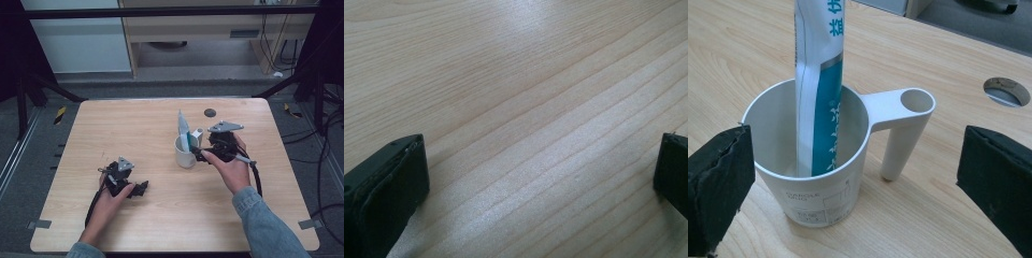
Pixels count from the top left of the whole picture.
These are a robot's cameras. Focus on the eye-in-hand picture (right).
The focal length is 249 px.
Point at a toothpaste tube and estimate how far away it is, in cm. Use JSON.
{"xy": [818, 80], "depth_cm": 12.9}
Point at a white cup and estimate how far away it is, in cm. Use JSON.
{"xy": [820, 198], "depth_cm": 14.3}
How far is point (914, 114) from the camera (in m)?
0.144
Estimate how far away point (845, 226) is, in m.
0.198
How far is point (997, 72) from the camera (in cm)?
30.7
